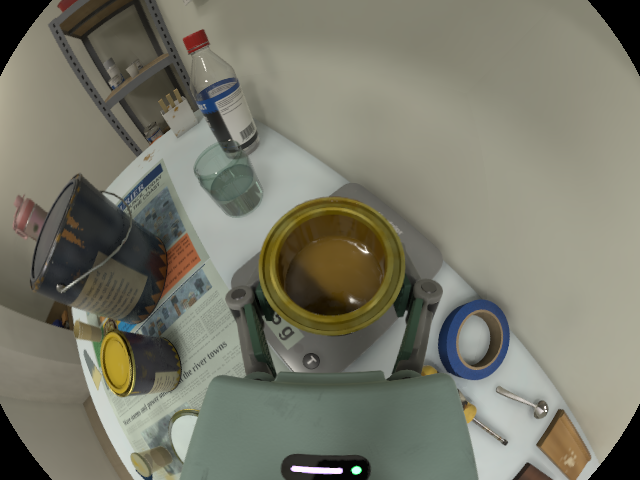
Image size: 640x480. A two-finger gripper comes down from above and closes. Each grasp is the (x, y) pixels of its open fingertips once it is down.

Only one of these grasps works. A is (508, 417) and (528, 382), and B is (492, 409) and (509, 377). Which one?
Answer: A

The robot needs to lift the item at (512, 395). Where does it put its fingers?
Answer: [[515, 409], [524, 390]]

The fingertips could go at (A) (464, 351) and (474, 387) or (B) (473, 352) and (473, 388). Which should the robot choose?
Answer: B

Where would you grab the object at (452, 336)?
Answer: [[454, 394], [480, 345]]

